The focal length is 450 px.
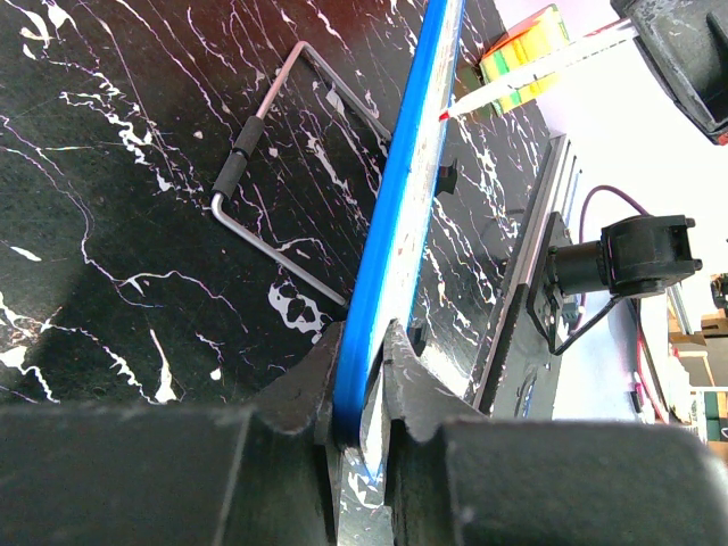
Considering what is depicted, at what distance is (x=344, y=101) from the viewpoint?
33.0cm

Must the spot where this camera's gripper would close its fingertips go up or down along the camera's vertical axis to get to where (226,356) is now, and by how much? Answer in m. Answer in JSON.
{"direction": "down", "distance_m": 0.021}

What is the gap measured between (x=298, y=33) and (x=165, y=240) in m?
0.184

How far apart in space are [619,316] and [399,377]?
843 mm

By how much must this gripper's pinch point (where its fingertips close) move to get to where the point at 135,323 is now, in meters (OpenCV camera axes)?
(-0.100, 0.001, 0.046)

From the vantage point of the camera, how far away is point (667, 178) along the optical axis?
77.7cm

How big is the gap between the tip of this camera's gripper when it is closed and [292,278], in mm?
125

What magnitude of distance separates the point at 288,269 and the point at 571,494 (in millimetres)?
241

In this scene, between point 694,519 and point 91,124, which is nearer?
point 694,519

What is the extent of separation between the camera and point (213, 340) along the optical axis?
22.2cm

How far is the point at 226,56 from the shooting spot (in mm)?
256

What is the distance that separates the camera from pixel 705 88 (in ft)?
0.728

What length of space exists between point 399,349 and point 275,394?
4.3 centimetres

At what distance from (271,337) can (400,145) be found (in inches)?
6.49

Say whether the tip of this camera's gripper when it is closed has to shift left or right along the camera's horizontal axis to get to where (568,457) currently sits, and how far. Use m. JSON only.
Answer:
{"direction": "right", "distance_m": 0.017}

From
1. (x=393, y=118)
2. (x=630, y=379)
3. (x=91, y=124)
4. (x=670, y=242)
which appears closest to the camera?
(x=91, y=124)

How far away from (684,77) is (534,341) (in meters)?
0.337

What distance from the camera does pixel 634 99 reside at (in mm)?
671

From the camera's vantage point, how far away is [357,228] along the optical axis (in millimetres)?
317

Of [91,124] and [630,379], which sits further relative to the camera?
[630,379]

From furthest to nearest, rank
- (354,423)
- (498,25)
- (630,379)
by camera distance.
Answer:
(630,379), (498,25), (354,423)

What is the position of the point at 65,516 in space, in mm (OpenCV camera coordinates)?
(-20, 16, 29)

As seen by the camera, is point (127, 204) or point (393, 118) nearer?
point (127, 204)

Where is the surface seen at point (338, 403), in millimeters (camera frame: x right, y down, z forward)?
(-6, 27, 95)

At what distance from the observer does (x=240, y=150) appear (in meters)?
0.250

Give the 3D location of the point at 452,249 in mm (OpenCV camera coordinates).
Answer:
(80, -25, 411)

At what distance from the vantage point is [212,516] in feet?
0.101
